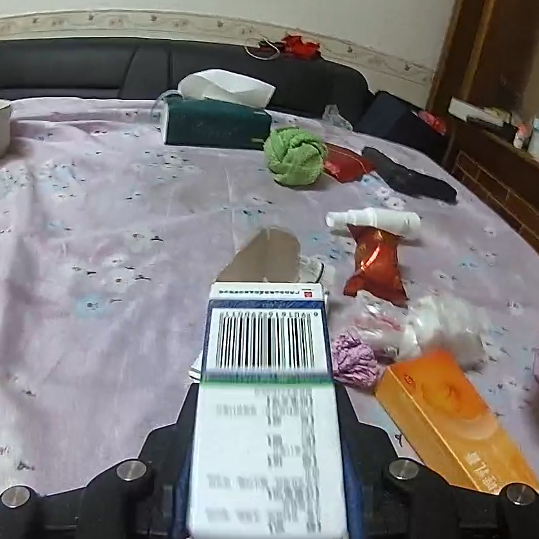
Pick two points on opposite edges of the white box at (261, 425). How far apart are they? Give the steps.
Actual span ≈ 3.4 cm
Edge pixels: (194, 425), (339, 427)
Span in pixels = √((339 − 194)² + (427 − 425)²) = 145 px
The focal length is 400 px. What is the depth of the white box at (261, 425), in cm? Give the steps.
Distance from the camera = focal length × actual span / span in pixels = 400 × 3.4 / 145 = 9.4 cm
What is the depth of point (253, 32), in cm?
147.7
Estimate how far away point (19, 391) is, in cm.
15.8
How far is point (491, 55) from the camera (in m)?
1.111
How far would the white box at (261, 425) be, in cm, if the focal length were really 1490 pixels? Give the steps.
Distance from the camera = focal length × actual span / span in pixels = 1490 × 3.4 / 145 = 34.9 cm
